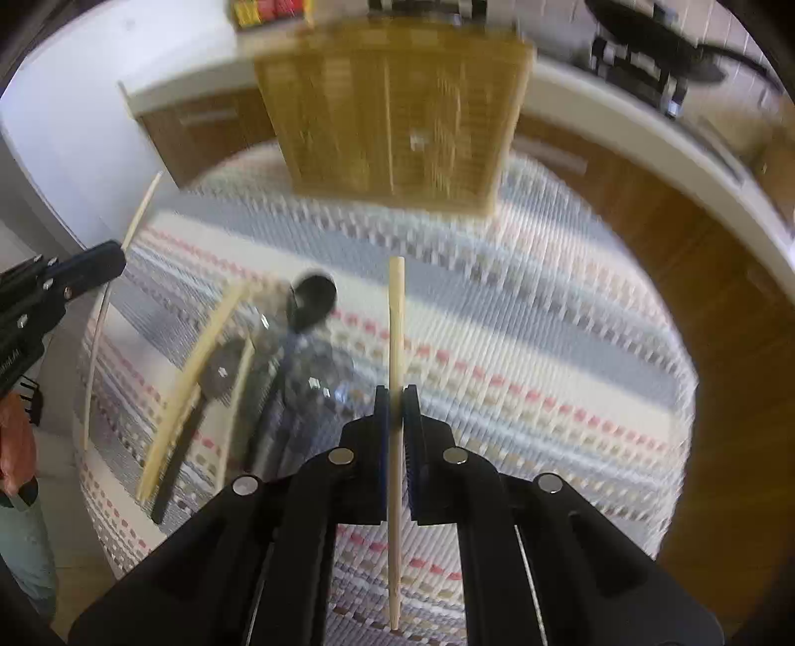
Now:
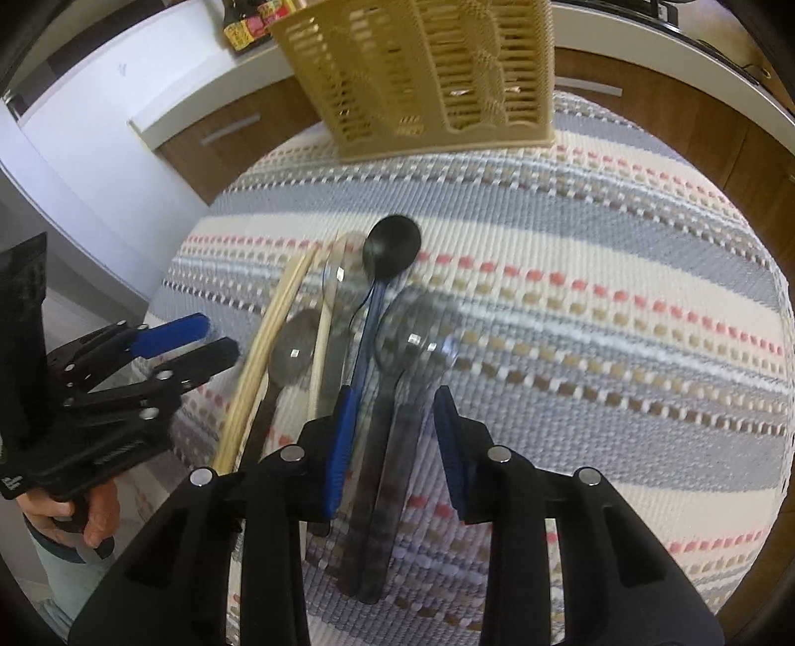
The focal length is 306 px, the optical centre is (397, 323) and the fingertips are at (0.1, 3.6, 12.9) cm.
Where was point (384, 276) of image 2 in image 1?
[300, 327]
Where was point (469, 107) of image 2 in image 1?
[416, 171]
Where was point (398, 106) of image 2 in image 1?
[351, 159]
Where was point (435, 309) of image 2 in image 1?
[334, 362]
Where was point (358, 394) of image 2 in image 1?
[266, 418]
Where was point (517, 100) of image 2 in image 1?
[465, 171]
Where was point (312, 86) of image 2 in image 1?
[278, 119]
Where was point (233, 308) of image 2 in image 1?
[176, 316]
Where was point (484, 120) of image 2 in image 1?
[426, 186]
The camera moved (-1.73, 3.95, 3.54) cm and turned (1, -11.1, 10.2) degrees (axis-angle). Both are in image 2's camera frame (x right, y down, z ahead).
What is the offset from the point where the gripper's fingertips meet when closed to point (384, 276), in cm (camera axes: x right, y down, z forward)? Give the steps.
Match in image 1: (300, 327)
Lens distortion: small
Without the rotation = (300, 327) rotated by (-1, 11.1, -10.2) degrees = (364, 343)
Disparity in y = 343 - 276 = 67 px
Pixels from centre = 343 - 323 = 20 px
Depth = (focal length · move down - pixels from centre · move ahead) / disparity = (306 · 3.95 - 20 · 3.54) / 67 = (1208.7 - 70.8) / 67 = 1137.9 / 67 = 17.0 cm
Right of the camera = (x - centre x) · depth / focal length = (384 - 397) · 17.0 / 306 = -0.7 cm
Down from the camera = (y - centre y) · depth / focal length = (276 - 323) · 17.0 / 306 = -2.6 cm
Offset = (right, down, depth) - fingertips = (-0.7, -2.6, 17.0) - (0.1, 3.6, 12.9) = (-0.8, -6.2, 4.1) cm
Is that point where the fingertips would close? no
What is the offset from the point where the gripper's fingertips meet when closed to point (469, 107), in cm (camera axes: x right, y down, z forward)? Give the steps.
Match in image 1: (416, 171)
Lens distortion: too large to triangulate
Depth by eye ≈ 17.3 cm
Right of the camera ≈ 5.2 cm
Down from the camera ≈ -15.3 cm
Offset = (right, down, depth) - fingertips = (5.2, -15.3, 17.3) - (0.1, 3.6, 12.9) = (5.1, -18.9, 4.4) cm
Is that point where the fingertips would close? no
